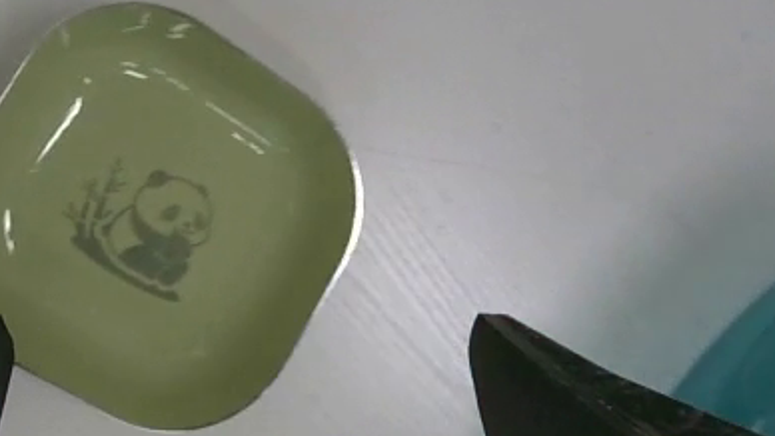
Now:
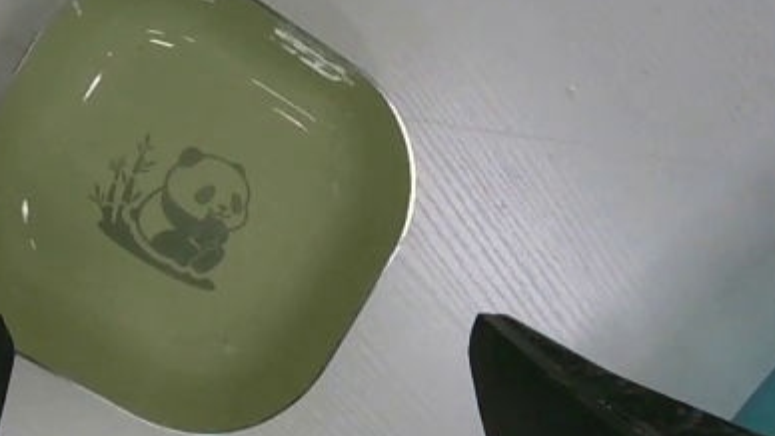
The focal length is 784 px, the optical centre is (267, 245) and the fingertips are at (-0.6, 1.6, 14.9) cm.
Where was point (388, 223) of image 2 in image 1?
[336, 238]
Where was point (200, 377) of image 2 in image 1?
[166, 379]
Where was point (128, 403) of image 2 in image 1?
[102, 403]
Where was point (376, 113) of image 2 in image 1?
[326, 138]
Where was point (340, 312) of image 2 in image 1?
[293, 321]
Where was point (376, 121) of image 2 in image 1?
[326, 145]
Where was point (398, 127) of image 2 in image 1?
[346, 150]
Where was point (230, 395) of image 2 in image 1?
[194, 395]
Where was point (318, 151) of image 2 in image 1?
[274, 173]
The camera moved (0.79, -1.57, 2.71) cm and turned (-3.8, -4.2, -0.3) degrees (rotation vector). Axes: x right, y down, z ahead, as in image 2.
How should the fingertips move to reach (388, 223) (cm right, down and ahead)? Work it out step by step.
In image 1: (336, 238)
Lens distortion: small
Corrected for the turn = (336, 238) rotated by (3.8, 4.2, 0.3) degrees = (395, 186)
Shift in y = 186 - 223 = -37 px
Pixels from centre = 186 - 245 = -59 px
Depth = (focal length * move down - pixels from centre * move ahead) / shift = (784 * (-1.57) - (-59) * 2.71) / (-37) = (-1230.88 - (-159.89)) / (-37) = -1070.99 / (-37) = 28.9 cm
Right of the camera = (x - centre x) * depth / focal length = (388 - 267) * 28.9 / 784 = 4.5 cm
Down from the camera = (y - centre y) * depth / focal length = (223 - 245) * 28.9 / 784 = -0.8 cm
Offset = (right, down, depth) - fingertips = (4.5, -0.8, 28.9) - (-0.6, 1.6, 14.9) = (5.1, -2.4, 14.0) cm
Is that point where the fingertips would close? no
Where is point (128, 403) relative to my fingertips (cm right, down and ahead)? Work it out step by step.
In image 1: (102, 403)
Lens distortion: small
Corrected for the turn = (102, 403) rotated by (3.8, 4.2, 0.3) degrees = (162, 347)
Shift in y = 347 - 403 = -56 px
Pixels from centre = 347 - 245 = 102 px
Depth = (focal length * move down - pixels from centre * move ahead) / shift = (784 * (-1.57) - 102 * 2.71) / (-56) = (-1230.88 - 276.42) / (-56) = -1507.3 / (-56) = 26.9 cm
Right of the camera = (x - centre x) * depth / focal length = (128 - 267) * 26.9 / 784 = -4.8 cm
Down from the camera = (y - centre y) * depth / focal length = (403 - 245) * 26.9 / 784 = 5.4 cm
Offset = (right, down, depth) - fingertips = (-4.8, 5.4, 26.9) - (-0.6, 1.6, 14.9) = (-4.2, 3.8, 12.0) cm
Is that point where the fingertips would close? no
